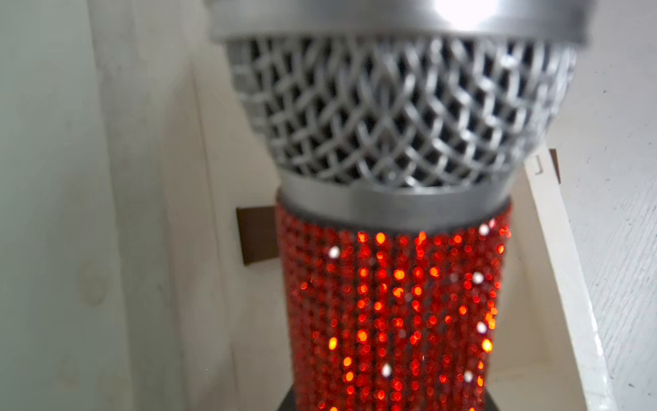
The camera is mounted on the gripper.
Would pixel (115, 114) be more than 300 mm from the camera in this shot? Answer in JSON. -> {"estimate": false}
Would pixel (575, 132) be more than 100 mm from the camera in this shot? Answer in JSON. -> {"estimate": true}
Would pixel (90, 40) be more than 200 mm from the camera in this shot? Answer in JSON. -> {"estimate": false}
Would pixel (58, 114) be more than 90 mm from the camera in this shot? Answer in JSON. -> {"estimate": true}
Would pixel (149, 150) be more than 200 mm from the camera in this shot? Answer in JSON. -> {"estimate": false}
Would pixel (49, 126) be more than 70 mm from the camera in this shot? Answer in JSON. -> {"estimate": true}
